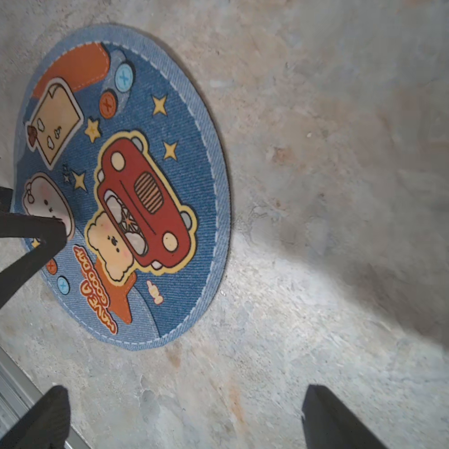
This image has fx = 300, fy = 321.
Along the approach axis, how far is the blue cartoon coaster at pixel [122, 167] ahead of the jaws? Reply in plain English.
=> The along-axis distance from the fingertips to the blue cartoon coaster at pixel [122, 167] works out to 10.9 cm.
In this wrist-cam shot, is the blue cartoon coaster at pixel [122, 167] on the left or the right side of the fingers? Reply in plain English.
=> With the gripper as reference, the blue cartoon coaster at pixel [122, 167] sits to the left.
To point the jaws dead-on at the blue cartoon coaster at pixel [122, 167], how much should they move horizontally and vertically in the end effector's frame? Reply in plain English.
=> To line the gripper up with the blue cartoon coaster at pixel [122, 167] in its own frame, it should move 4.0 cm left and 3.4 cm up.
